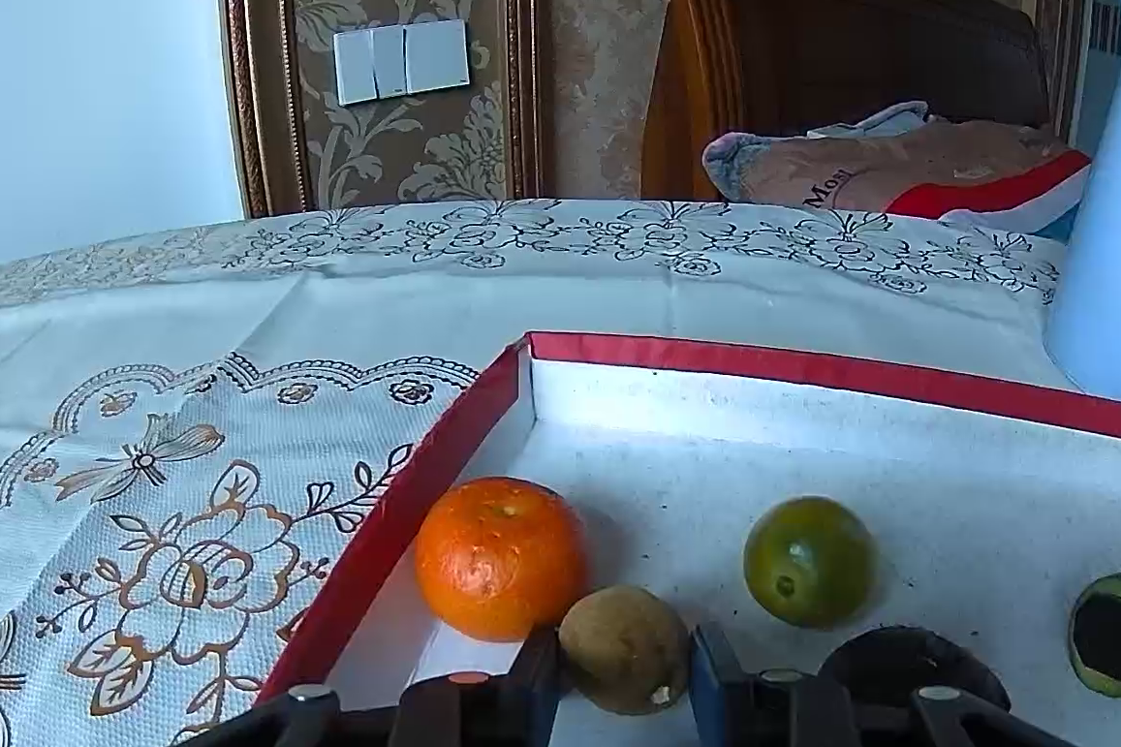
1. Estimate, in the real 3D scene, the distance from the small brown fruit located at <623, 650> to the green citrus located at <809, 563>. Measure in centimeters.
5.4 centimeters
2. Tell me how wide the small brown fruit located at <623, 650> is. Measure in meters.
0.026 meters
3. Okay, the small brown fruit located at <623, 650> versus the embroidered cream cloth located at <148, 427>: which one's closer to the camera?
the small brown fruit
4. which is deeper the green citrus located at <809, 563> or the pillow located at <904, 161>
the pillow
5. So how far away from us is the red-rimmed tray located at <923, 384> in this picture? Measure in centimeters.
22.4 centimeters
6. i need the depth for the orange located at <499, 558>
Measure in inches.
6.3 inches
